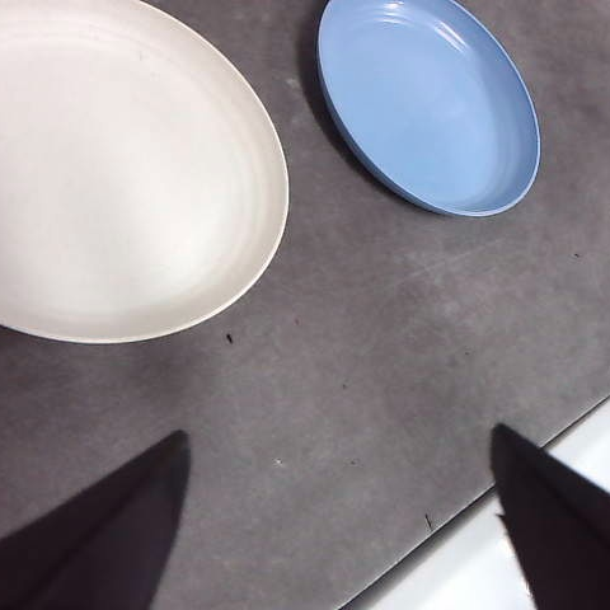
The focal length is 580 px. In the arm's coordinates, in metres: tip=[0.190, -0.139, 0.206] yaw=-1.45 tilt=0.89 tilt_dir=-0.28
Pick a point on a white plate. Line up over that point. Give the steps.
White plate: pixel (85, 165)
Where the gripper would land: (175, 519)
Gap right in the picture ~ -0.070 m
Gap up in the picture ~ 0.175 m
Picture right, in the arm's axes = (cos(yaw), sin(yaw)) = (cos(-1.45), sin(-1.45)) = (0.121, -0.993)
Picture up, in the arm's axes = (-sin(yaw), cos(yaw)) = (0.993, 0.121)
Move = gap right * picture right + gap up * picture up = -0.070 * (0.121, -0.993) + 0.175 * (0.993, 0.121) = (0.165, 0.091) m
Target = tip + move = (0.190, -0.139) + (0.165, 0.091) = (0.355, -0.048) m
Length of the move = sqrt(0.165**2 + 0.091**2) = 0.188 m
Lined up before the move (within 0.02 m)? 0.188 >= 0.02, so no
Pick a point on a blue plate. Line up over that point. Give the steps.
Blue plate: pixel (428, 102)
Where the gripper would land: (175, 519)
Gap right in the picture ~ 0.157 m
Gap up in the picture ~ 0.314 m
Picture right, in the arm's axes = (cos(yaw), sin(yaw)) = (cos(-1.45), sin(-1.45)) = (0.121, -0.993)
Picture up, in the arm's axes = (-sin(yaw), cos(yaw)) = (0.993, 0.121)
Move = gap right * picture right + gap up * picture up = 0.157 * (0.121, -0.993) + 0.314 * (0.993, 0.121) = (0.331, -0.118) m
Target = tip + move = (0.190, -0.139) + (0.331, -0.118) = (0.521, -0.257) m
Length of the move = sqrt(0.331**2 + (-0.118)**2) = 0.351 m
Lined up before the move (within 0.02 m)? 0.351 >= 0.02, so no
